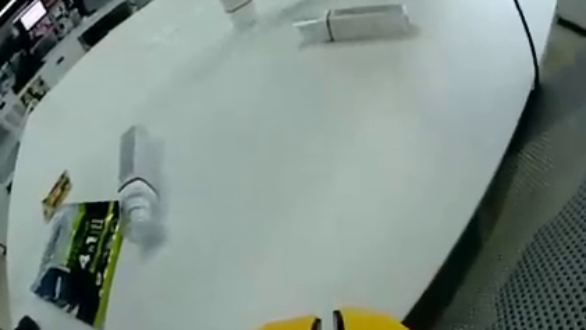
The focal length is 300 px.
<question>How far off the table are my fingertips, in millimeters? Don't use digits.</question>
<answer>Twenty-seven millimetres</answer>
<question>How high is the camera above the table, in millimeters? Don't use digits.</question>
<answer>One hundred fifty-five millimetres</answer>
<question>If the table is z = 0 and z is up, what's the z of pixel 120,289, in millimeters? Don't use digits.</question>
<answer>Zero millimetres</answer>
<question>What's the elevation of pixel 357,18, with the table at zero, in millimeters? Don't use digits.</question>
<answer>Twenty-six millimetres</answer>
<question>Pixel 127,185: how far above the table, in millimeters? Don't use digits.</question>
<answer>Twenty-eight millimetres</answer>
